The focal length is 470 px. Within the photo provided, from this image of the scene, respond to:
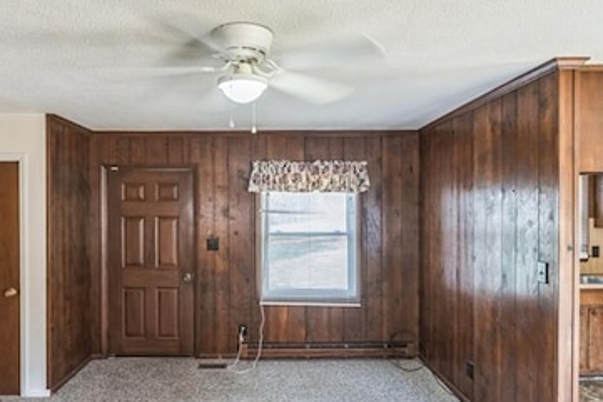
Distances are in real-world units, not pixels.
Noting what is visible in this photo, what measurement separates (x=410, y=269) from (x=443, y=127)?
5.11 feet

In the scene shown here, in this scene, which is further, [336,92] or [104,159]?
[104,159]

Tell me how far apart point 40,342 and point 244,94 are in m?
3.04

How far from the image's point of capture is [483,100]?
11.5 ft

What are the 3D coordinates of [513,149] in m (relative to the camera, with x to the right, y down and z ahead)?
(1.33, -0.32, 3.12)

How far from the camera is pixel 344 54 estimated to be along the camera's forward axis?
244 centimetres

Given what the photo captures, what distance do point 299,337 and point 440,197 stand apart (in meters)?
2.01

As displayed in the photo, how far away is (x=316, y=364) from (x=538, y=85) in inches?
128

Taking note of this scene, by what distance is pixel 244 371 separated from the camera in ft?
14.8

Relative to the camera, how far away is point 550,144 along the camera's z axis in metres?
2.72

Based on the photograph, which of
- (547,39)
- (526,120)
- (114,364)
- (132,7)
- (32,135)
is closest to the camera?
(132,7)

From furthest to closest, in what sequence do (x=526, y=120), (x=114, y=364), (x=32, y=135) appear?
(x=114, y=364), (x=32, y=135), (x=526, y=120)

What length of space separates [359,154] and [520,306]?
7.90 feet

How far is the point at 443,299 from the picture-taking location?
14.4 ft

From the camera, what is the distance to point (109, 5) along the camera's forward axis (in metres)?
1.78

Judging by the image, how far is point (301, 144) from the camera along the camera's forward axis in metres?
4.97

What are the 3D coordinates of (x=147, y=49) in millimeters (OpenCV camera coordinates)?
(-758, -742, 2284)

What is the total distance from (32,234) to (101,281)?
1122 millimetres

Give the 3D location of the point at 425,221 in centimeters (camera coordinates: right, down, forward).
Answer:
(124, 21, 491)

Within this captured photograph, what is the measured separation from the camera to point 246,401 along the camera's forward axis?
12.5ft

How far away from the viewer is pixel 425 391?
162 inches

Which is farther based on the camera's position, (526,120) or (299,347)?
(299,347)

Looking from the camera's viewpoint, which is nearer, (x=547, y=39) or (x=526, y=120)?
(x=547, y=39)
